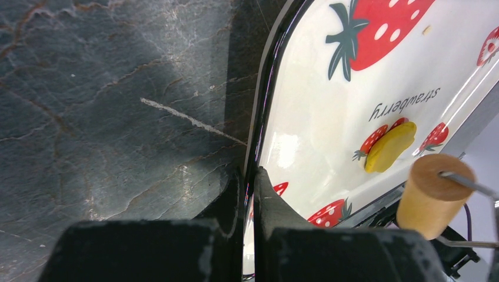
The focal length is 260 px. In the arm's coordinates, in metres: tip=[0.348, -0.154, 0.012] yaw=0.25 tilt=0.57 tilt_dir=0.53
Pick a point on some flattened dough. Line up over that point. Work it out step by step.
Flattened dough: pixel (389, 147)
Where the gripper would land: (245, 167)
Offset right in the image ≈ 0.161 m
Offset up in the image ≈ -0.059 m (measured parallel to the ground, though from here the point appears above the landing spot)
Image right, in the arm's axes = (cos(yaw), sin(yaw)) = (cos(0.25), sin(0.25)) = (0.969, 0.247)
Image up, in the arm's axes = (-sin(yaw), cos(yaw)) = (-0.247, 0.969)
Move = offset right × image right + offset up × image up = 0.161 × (0.969, 0.247) + (-0.059) × (-0.247, 0.969) = (0.171, -0.017) m
Goal = tip + move = (0.348, -0.154) + (0.171, -0.017) = (0.519, -0.171) m
Length of the move = √(0.171² + (-0.017)²) = 0.172 m
Already lined up (within 0.02 m)? 0.172 ≥ 0.02, so no
